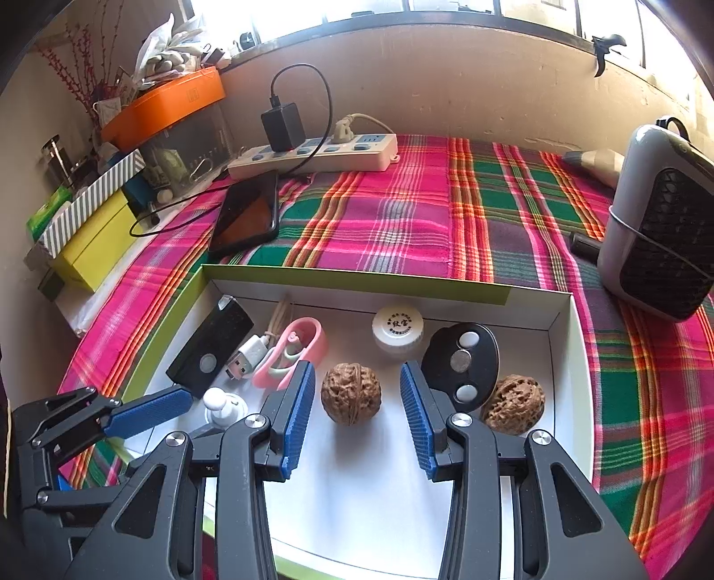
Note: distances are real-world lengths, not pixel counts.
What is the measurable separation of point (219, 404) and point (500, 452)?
12.3 cm

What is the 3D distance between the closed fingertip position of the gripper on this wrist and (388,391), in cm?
2.1

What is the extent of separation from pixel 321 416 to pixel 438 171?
279 millimetres

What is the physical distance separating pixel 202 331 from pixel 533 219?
280 millimetres

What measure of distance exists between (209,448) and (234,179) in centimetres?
41.7

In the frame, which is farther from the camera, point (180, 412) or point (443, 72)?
point (443, 72)

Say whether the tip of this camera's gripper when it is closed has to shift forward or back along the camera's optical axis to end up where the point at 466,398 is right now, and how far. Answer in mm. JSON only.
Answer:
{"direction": "back", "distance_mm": 18}

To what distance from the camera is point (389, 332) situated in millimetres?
137

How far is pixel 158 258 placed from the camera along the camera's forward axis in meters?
0.274

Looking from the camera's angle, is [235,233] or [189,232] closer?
[235,233]

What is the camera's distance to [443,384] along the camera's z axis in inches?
4.74

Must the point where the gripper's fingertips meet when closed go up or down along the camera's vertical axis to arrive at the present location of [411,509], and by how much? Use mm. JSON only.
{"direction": "down", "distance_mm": 59}

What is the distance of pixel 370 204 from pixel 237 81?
17.10 inches

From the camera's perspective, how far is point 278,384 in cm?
14.0

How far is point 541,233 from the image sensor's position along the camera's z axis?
7.61 inches

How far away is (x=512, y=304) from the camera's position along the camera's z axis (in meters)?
0.131

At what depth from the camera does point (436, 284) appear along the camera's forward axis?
13.6 centimetres

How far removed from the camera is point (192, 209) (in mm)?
343

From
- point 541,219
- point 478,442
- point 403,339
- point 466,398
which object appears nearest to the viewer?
point 478,442

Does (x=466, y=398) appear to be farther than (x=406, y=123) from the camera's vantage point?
No

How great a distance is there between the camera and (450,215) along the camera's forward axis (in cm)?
22.3

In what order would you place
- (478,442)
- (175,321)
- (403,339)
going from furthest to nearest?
(175,321), (403,339), (478,442)

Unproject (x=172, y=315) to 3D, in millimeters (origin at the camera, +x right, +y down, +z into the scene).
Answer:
(-124, 11, 157)

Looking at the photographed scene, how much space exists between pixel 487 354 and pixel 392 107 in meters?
0.427

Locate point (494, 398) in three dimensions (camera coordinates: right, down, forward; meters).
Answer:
(0.061, 0.043, 0.103)

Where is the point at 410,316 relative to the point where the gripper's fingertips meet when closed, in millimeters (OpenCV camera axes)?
(28, -28, 12)

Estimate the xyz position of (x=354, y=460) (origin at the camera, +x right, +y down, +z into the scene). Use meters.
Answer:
(0.000, 0.078, 0.117)
